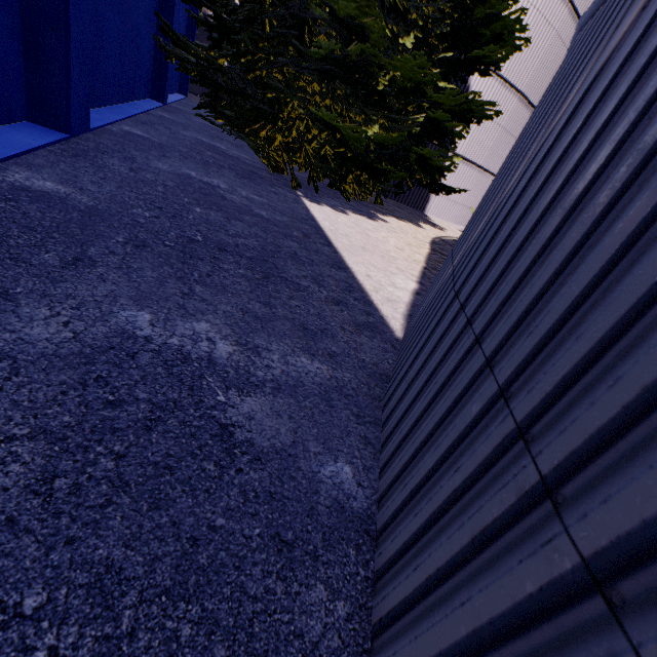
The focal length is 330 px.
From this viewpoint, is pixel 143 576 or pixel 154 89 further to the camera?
pixel 154 89

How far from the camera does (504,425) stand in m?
1.01

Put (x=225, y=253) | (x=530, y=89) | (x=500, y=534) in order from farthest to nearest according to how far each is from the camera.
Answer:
(x=530, y=89)
(x=225, y=253)
(x=500, y=534)

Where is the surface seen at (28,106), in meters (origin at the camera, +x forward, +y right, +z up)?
(4.56, -4.17, 3.09)

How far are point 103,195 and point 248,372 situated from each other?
3.02 m

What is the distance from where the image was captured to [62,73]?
176 inches

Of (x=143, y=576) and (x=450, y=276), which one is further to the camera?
(x=450, y=276)

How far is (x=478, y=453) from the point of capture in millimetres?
1075

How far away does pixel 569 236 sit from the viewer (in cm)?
110

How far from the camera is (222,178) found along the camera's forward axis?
21.0 feet

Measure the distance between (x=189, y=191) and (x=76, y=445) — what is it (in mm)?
4465

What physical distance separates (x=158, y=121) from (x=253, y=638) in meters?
11.4

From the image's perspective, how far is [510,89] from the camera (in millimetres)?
14094

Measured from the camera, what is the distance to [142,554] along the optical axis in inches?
46.5

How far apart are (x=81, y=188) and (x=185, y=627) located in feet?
13.7

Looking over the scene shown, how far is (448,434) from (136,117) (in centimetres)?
1059

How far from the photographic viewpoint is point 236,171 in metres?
7.42

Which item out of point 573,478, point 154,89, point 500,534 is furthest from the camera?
point 154,89

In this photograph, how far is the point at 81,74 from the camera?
487 centimetres

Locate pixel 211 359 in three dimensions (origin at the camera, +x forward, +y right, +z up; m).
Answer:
(2.14, -0.76, -0.20)

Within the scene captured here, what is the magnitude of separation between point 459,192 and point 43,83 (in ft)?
39.6

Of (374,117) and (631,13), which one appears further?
(374,117)

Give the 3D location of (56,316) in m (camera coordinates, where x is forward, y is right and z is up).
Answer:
(1.95, -1.61, 0.07)
